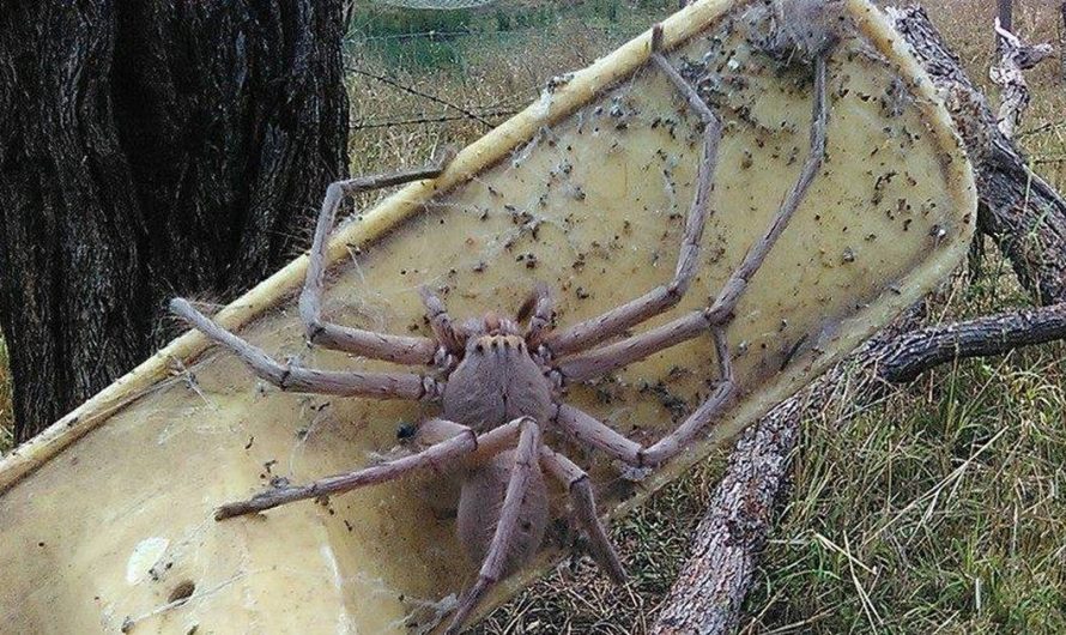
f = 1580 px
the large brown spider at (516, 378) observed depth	28.9 cm
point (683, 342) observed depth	29.2 cm
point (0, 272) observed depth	33.0 cm
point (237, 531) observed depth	26.4 cm
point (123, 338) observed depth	33.5 cm
